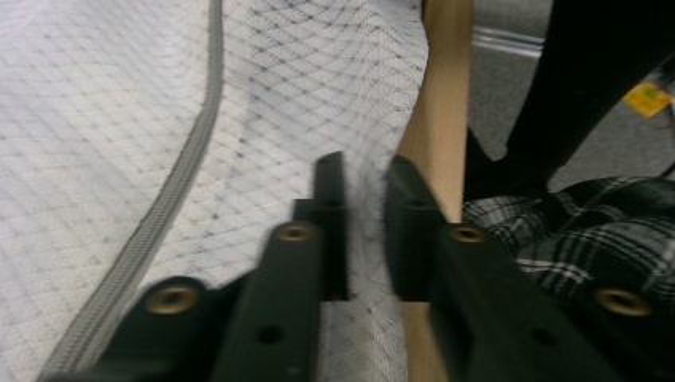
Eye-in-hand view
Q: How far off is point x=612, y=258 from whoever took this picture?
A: 16.6cm.
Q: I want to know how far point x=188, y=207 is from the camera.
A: 11.2cm.
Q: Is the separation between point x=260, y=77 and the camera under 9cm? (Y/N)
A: N.
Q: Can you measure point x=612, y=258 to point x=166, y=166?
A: 20.2cm.
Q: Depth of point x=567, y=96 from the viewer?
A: 29.7cm.
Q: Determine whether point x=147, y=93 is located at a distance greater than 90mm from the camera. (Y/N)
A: Y.
